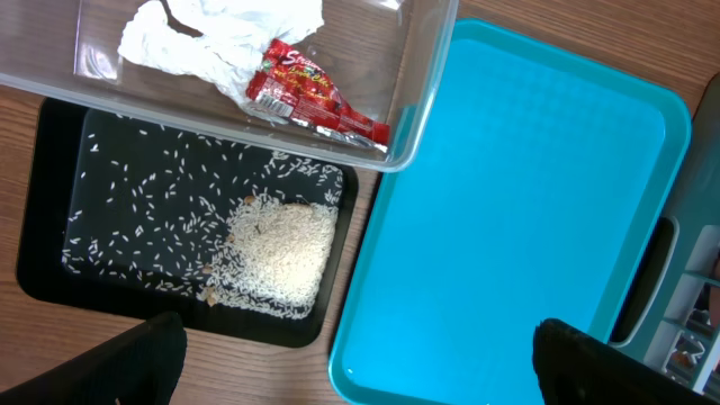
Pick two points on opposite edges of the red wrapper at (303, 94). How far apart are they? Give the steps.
Physical size ~ 12.1 cm
Endpoints: (261, 66), (377, 143)
Size in the image = sqrt((377 - 261)**2 + (143 - 66)**2) = 139 px
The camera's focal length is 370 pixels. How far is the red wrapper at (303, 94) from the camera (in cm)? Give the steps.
Depth = focal length * physical size / size in the image = 370 * 12.1 / 139 = 32.2 cm
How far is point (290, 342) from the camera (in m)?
0.383
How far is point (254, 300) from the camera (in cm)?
37.5
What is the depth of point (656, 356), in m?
0.369
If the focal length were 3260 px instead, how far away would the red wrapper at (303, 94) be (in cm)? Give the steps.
Depth = focal length * physical size / size in the image = 3260 * 12.1 / 139 = 283.8 cm
